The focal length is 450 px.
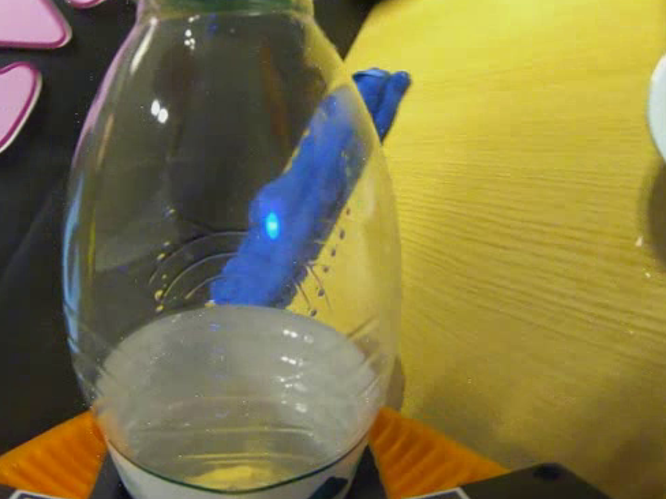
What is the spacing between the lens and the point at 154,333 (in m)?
0.071

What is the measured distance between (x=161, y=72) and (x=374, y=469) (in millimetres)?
112

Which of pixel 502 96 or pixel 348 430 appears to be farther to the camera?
pixel 502 96

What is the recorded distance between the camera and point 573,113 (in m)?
0.233

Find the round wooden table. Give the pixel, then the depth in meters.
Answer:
(554, 285), 0.203 meters

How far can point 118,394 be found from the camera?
0.076m

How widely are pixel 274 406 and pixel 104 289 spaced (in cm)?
4.0

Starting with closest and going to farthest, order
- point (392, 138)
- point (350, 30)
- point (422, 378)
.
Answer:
1. point (422, 378)
2. point (392, 138)
3. point (350, 30)

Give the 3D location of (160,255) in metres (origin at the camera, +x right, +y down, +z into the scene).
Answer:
(-0.028, 0.002, 0.067)

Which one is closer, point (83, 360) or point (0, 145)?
point (83, 360)

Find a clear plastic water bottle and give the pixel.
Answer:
[234, 244]

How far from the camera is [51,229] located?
40.9 centimetres

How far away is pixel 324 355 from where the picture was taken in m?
0.080

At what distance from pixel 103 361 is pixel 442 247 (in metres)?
0.243

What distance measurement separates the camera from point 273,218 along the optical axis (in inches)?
2.70

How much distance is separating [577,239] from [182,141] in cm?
20.7

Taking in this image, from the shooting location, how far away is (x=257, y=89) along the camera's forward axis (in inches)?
2.56

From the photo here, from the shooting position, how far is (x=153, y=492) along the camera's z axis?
0.266ft

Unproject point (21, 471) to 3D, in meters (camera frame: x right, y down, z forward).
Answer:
(-0.068, 0.065, 0.072)
